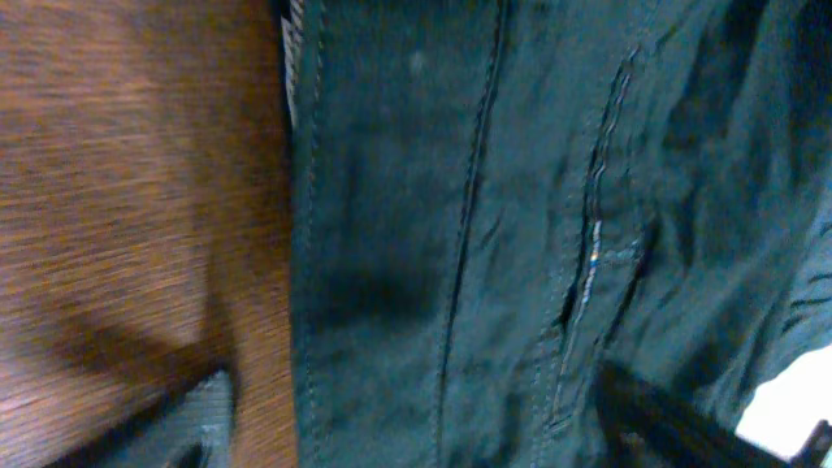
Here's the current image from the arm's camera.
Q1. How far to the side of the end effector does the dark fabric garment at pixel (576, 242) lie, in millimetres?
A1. Right by 63 millimetres

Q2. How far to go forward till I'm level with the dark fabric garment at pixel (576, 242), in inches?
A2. Roughly 3.0 inches

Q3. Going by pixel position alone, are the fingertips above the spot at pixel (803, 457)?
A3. Yes

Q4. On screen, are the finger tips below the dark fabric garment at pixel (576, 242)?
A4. Yes

